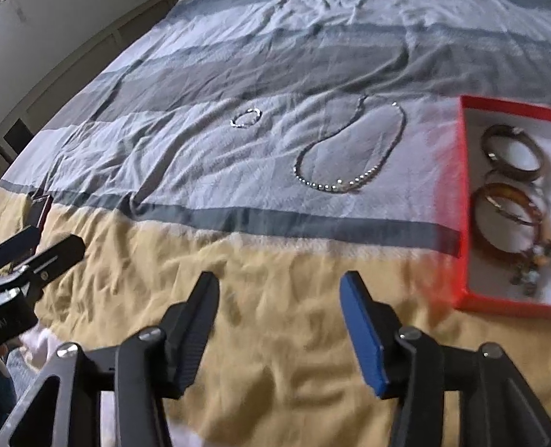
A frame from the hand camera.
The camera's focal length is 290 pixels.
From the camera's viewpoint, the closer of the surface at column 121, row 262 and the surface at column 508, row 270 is the surface at column 508, row 270.
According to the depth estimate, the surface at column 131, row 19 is 1.332 metres from the camera.
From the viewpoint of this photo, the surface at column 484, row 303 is 0.149 metres away.
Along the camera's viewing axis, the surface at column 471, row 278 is 0.178 metres out.
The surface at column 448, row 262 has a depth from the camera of 0.191 metres.
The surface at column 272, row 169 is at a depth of 0.289 metres.
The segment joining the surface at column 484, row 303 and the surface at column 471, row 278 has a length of 0.033 metres.
